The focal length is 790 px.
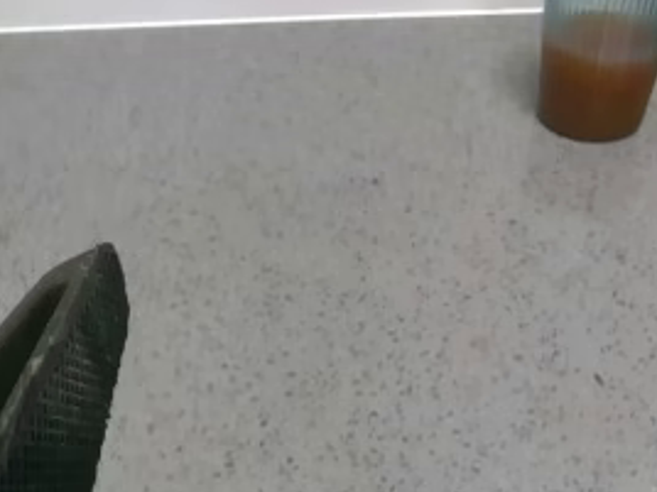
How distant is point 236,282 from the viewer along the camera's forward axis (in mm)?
420

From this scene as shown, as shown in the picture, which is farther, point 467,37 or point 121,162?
point 467,37

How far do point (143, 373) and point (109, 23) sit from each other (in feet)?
1.29

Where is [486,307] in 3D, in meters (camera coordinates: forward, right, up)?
(0.398, 0.081, -0.031)

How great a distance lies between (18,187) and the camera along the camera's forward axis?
1.622 ft

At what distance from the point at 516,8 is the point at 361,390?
42.6 centimetres

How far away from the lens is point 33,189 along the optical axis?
0.49 metres

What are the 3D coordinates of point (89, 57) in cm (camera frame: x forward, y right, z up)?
(62.8, -18.3, 14.5)

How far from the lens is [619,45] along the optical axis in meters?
0.46

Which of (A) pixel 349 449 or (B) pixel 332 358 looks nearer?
(A) pixel 349 449

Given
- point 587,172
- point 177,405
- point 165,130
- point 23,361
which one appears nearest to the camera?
point 23,361

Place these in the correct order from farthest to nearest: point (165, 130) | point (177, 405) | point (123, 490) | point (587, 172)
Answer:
point (165, 130) > point (587, 172) > point (177, 405) > point (123, 490)

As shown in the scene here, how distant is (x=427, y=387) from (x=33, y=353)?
281 mm

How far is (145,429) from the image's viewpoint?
34.8 cm

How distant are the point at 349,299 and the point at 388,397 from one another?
67 mm

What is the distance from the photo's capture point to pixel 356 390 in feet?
1.18

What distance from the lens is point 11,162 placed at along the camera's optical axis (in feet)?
1.70

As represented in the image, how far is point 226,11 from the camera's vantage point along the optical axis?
26.12 inches

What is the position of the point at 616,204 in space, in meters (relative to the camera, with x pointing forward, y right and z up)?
(0.460, 0.170, 0.024)

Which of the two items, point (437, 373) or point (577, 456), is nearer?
point (577, 456)

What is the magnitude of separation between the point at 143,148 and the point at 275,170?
9.2 centimetres

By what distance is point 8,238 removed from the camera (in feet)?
1.49

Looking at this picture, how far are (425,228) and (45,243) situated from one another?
214mm
